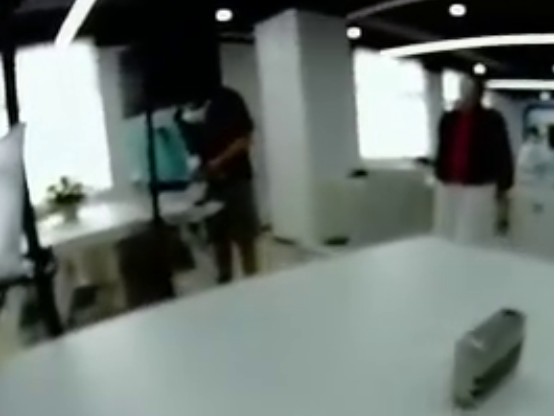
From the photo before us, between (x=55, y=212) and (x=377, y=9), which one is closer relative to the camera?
(x=55, y=212)

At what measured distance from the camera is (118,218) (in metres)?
2.352

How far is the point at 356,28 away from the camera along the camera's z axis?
16.334 feet

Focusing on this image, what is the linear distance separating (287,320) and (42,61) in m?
4.355

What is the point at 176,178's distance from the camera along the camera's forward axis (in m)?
1.854

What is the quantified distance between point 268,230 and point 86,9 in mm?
3020

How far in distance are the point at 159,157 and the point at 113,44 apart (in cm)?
316.2

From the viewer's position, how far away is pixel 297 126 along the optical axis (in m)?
4.277

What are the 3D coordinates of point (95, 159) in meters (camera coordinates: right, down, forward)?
(-1.814, -0.586, 4.266)

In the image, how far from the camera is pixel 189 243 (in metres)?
2.387

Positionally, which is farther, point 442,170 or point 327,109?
point 327,109

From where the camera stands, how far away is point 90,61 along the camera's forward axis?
415.8 centimetres

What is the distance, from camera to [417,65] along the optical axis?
5798mm

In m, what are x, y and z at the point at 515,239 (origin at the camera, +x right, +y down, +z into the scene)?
(1.489, 0.108, 2.521)

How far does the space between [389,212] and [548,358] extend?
1.503m

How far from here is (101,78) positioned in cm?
423.7

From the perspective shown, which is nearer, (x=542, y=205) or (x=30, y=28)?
(x=542, y=205)

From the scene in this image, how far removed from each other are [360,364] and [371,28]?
4.988 meters

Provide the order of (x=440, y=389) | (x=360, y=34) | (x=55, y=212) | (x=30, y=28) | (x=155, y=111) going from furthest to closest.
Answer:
(x=360, y=34), (x=30, y=28), (x=55, y=212), (x=155, y=111), (x=440, y=389)

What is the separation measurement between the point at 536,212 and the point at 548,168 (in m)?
2.971

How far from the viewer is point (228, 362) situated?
50.4cm

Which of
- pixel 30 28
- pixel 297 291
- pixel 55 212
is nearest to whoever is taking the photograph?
pixel 297 291

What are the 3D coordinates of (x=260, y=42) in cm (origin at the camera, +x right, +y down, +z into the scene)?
(-17.7, -179.1, 450.5)
